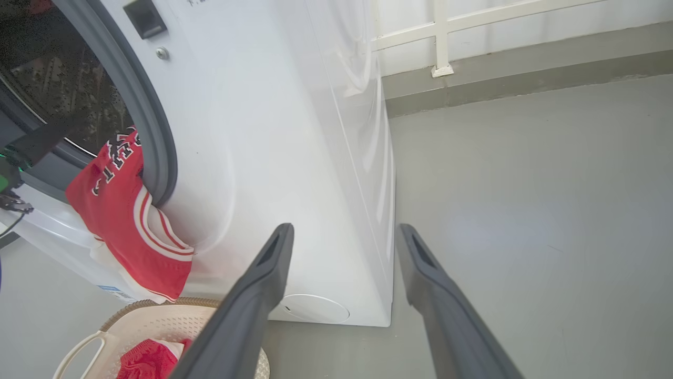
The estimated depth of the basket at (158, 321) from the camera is 41.4 cm.
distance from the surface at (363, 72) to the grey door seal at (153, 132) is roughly 23.8 cm
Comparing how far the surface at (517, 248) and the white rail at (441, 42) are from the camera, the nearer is the surface at (517, 248).
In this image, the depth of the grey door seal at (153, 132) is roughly 21.1 cm.
